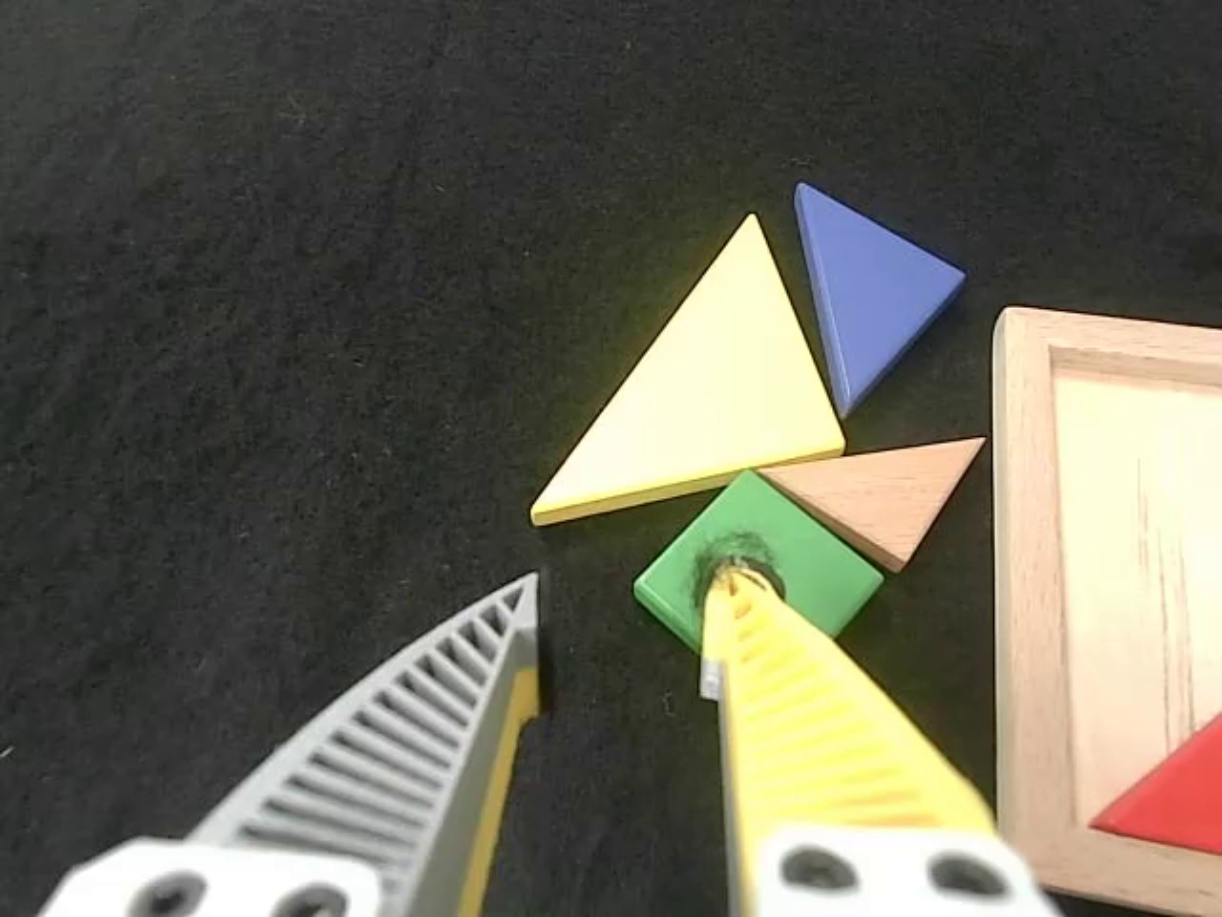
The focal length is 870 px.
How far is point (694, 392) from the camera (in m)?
0.189
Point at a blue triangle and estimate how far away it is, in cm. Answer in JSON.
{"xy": [881, 287], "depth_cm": 20.0}
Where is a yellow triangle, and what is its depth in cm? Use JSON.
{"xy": [722, 396], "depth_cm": 18.8}
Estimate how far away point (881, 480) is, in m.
0.179
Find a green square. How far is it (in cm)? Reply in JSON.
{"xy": [753, 520], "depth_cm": 17.2}
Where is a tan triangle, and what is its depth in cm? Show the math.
Location: (881, 501)
Edges: (871, 452), (887, 568)
Apparent size = sqrt((887 - 871)**2 + (568 - 452)**2) = 117 px
Actual size ~ 2.4 cm
Depth = focal length * actual size / apparent size = 870 * 2.4 / 117 = 17.8 cm
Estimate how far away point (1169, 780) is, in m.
0.150
